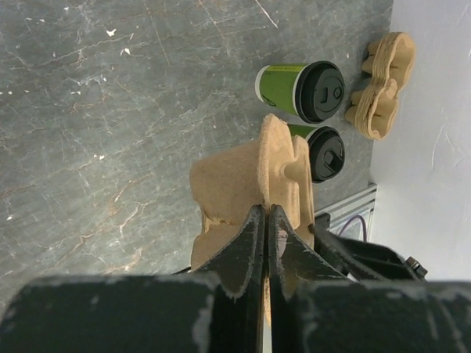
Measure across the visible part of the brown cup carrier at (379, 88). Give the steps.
Physical span ≈ 20.7 cm
Edges: (364, 134), (398, 32)
Span in the image = √((398 − 364)² + (134 − 32)²) = 108 px
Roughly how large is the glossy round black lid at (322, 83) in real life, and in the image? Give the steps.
Physical span ≈ 8.1 cm
Edges: (322, 61), (322, 120)
Span in the image = 120 − 61 = 59 px
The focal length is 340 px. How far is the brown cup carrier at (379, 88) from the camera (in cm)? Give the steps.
Distance = focal length × physical span ÷ span in the image = 340 × 20.7 ÷ 108 = 65.2 cm
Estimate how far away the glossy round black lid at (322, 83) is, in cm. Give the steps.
Distance = focal length × physical span ÷ span in the image = 340 × 8.1 ÷ 59 = 46.7 cm
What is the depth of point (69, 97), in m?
0.365
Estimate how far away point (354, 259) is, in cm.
27.5
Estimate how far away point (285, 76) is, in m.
0.482
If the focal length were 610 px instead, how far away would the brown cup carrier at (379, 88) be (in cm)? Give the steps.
Distance = focal length × physical span ÷ span in the image = 610 × 20.7 ÷ 108 = 116.9 cm
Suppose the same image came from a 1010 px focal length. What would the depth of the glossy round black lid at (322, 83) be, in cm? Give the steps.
Distance = focal length × physical span ÷ span in the image = 1010 × 8.1 ÷ 59 = 138.7 cm
